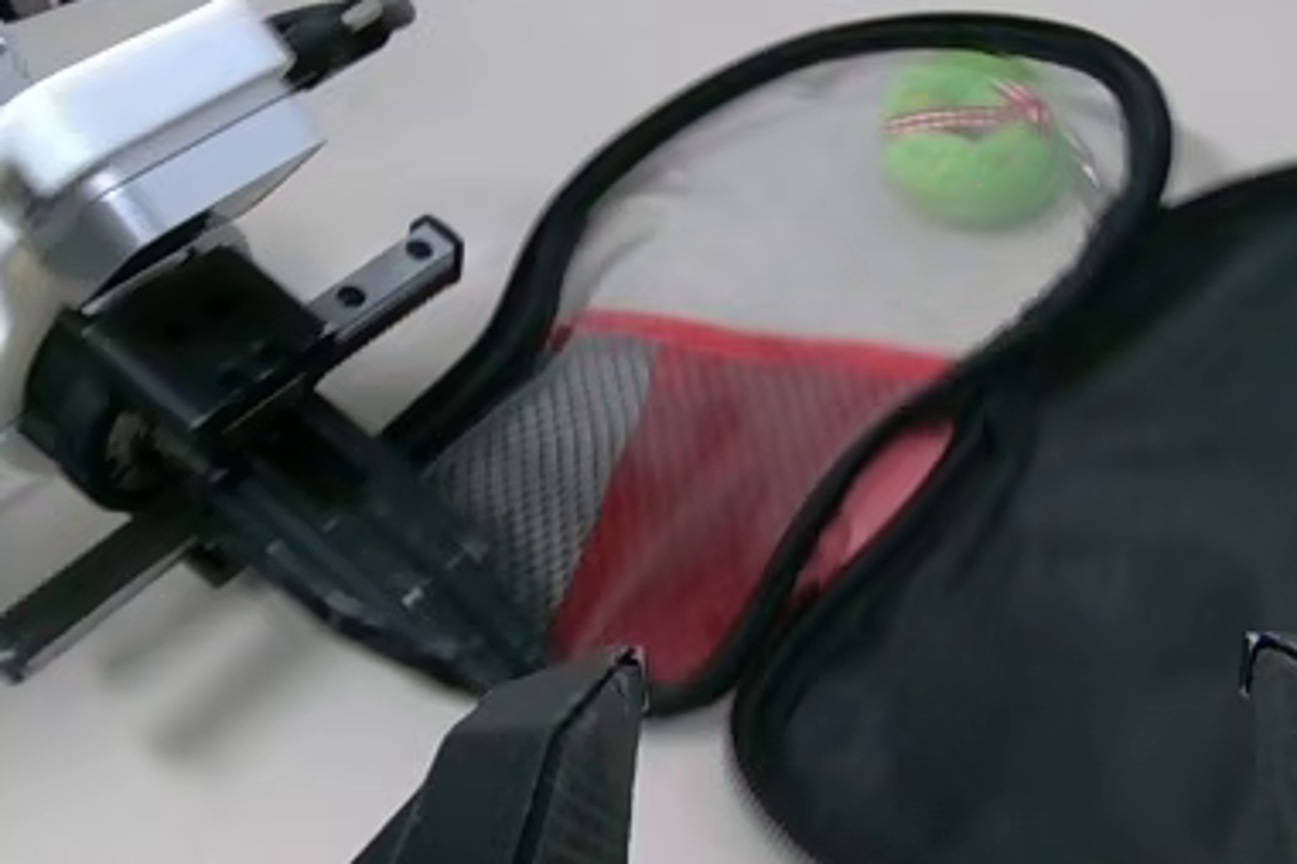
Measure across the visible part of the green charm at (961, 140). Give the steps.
Physical size ≈ 5.1 cm
Endpoints: (882, 140), (1063, 140)
Apparent size = 1063 - 882 = 181 px
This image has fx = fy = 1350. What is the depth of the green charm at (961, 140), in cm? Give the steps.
Distance from the camera = focal length * physical size / apparent size = 1350 * 5.1 / 181 = 38.0 cm
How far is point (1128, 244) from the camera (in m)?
0.329
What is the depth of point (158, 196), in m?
0.229
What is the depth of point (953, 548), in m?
0.278
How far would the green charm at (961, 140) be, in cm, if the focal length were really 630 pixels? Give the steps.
Distance from the camera = focal length * physical size / apparent size = 630 * 5.1 / 181 = 17.8 cm
